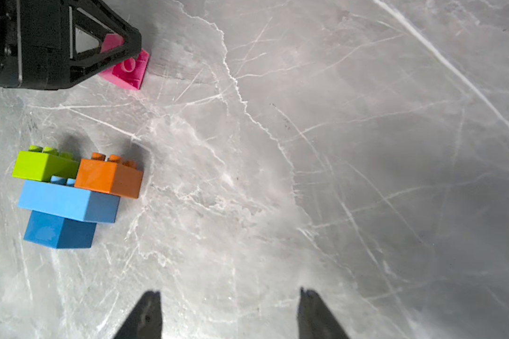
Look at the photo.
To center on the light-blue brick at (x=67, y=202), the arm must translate left.
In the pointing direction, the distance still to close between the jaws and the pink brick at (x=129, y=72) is 184 mm.
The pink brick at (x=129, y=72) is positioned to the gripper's left.
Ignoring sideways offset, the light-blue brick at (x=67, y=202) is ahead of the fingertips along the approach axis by 107 mm.
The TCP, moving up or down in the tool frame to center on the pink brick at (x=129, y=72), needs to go 12 mm up.
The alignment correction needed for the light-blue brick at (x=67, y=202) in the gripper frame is 106 mm left and 50 mm down.
